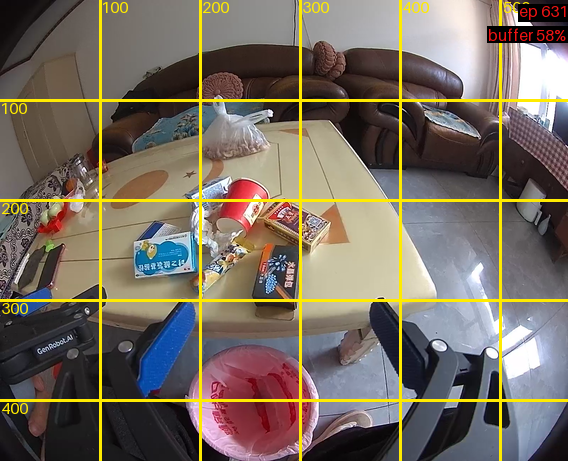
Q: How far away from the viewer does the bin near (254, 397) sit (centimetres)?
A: Depth: 52cm.
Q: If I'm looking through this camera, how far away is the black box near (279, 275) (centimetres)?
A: Maybe 26cm.
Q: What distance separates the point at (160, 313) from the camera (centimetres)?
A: Estimated at 27cm.
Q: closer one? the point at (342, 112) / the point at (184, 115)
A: The point at (342, 112) is the nearer one.
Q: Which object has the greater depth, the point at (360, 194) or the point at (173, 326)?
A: the point at (360, 194)
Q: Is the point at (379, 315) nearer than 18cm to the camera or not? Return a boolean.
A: True
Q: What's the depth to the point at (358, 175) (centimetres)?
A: Its depth is about 46cm.
